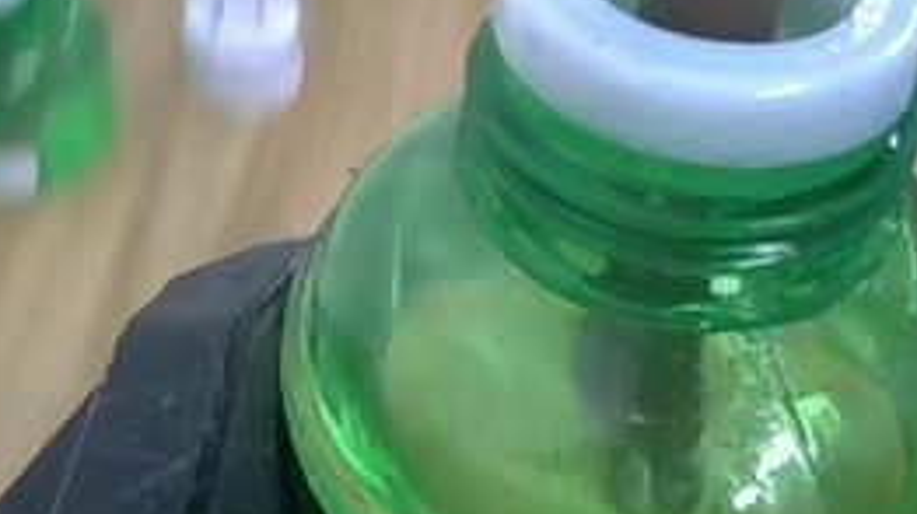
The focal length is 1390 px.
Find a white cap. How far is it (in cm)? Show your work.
Position in the image: (243, 8)
Edges: (187, 12), (299, 12)
Size in pixels = 299 − 187 = 112 px
True size ≈ 2.4 cm
Depth = focal length × true size ÷ size in pixels = 1390 × 2.4 ÷ 112 = 29.8 cm
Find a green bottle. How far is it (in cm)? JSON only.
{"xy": [638, 379], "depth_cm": 7.1}
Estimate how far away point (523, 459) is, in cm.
7.2
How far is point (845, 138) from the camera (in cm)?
6.6
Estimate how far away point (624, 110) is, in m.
0.07
